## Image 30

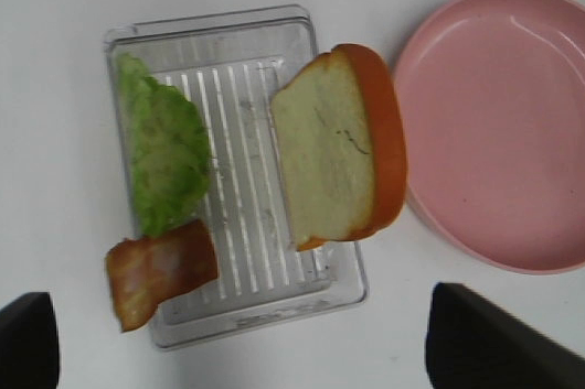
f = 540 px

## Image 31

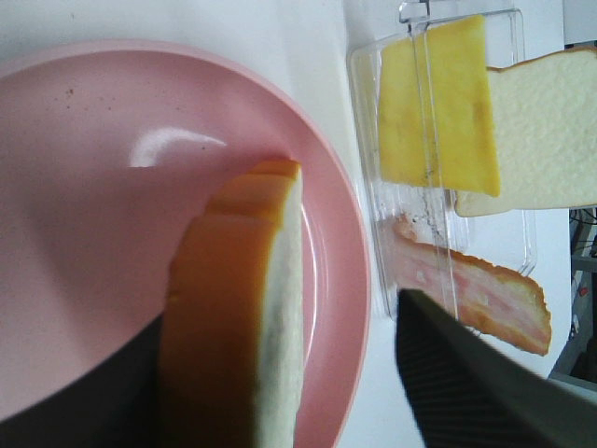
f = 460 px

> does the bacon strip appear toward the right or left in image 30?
Left.
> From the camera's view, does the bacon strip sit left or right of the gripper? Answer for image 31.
Right.
